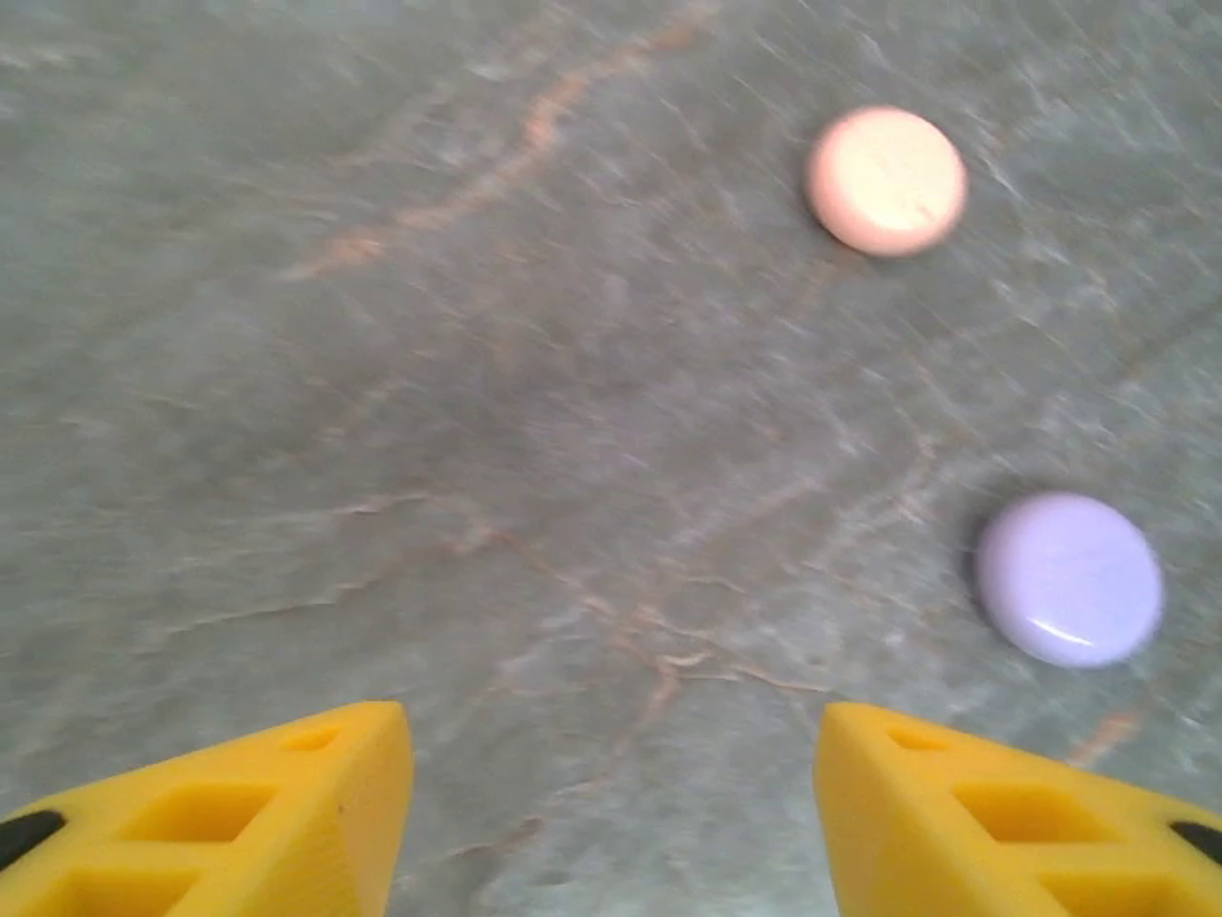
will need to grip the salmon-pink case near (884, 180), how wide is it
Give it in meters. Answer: 0.051 m wide.
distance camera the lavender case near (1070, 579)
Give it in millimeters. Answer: Approximately 208 mm.
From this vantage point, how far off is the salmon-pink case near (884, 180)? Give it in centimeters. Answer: 23.3 cm from the camera.
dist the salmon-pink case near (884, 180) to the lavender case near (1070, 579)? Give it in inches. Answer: Just about 5.1 in.
